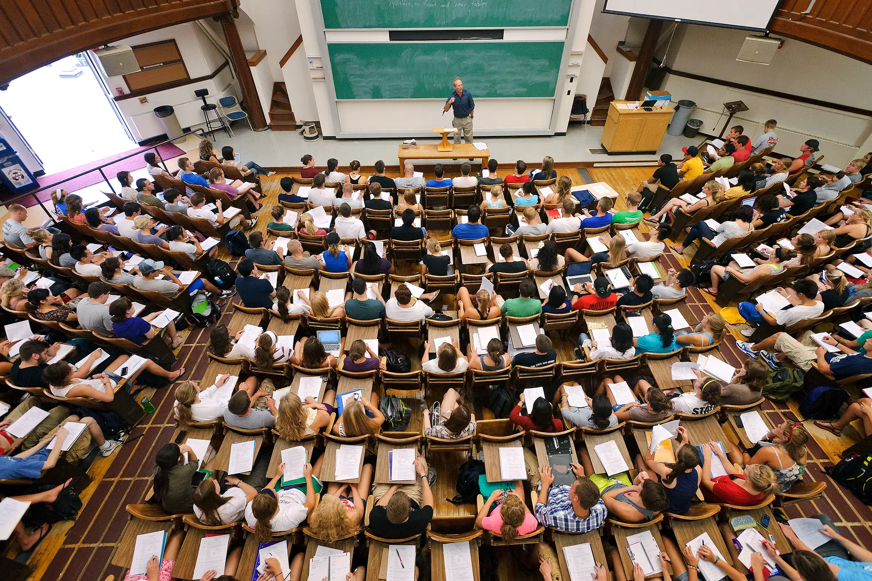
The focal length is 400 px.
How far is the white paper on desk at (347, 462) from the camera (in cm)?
360.5
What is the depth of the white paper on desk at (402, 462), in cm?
359.6
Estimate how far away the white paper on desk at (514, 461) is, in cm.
357.8
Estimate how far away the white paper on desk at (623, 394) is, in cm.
426.2
